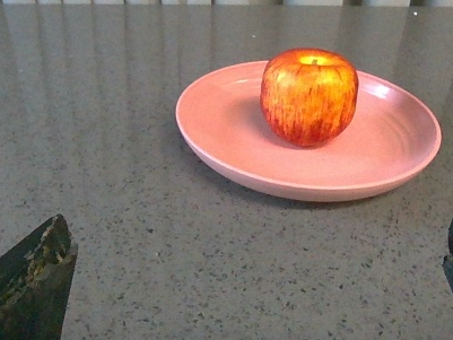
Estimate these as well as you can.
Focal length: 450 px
Query: What is the remaining forward travel for the fingers to reach the round red-and-yellow apple, in mm? No need to be exact. Number only.
Result: 189
Query: how far ahead of the gripper tips is the plate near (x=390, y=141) along its axis
[mm] No need to be exact. Number only.
Result: 204
Query: Lateral offset direction of the round red-and-yellow apple relative to the TCP: left or right?
Result: right
Query: Quick one: lateral offset from the jaws to the plate, in mm? No need to be exact.
Result: right 124
